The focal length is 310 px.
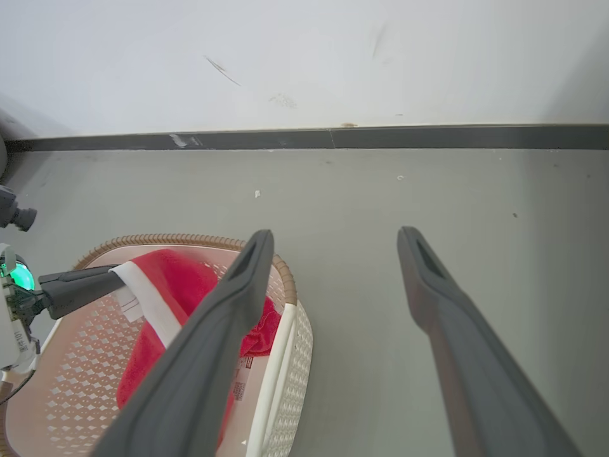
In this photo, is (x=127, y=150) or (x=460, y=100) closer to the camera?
(x=460, y=100)

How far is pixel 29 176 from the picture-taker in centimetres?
84.4

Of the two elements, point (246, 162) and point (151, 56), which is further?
point (246, 162)

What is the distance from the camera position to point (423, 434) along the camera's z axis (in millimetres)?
331

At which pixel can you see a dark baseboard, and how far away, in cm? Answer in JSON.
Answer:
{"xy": [324, 138], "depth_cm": 51.9}

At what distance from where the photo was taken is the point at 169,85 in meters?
0.507

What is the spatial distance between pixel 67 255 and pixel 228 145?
0.393 metres

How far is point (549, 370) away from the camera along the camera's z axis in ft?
1.081

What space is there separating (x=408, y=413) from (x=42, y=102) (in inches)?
33.23

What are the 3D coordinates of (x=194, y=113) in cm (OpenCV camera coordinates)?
(-18.8, -19.8, 54.5)

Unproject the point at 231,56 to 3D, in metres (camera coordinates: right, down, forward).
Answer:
(-0.099, -0.237, 0.432)

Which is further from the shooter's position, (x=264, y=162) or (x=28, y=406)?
(x=264, y=162)

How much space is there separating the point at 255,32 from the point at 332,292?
36.1cm

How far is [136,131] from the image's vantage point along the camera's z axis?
634mm

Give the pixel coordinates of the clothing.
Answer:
[178,286]

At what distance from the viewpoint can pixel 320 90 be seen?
437mm

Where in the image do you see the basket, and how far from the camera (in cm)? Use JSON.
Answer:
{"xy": [286, 356], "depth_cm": 26.4}

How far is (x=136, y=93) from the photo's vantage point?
0.543m

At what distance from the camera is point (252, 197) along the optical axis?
1.991 ft

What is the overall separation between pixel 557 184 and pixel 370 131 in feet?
0.956
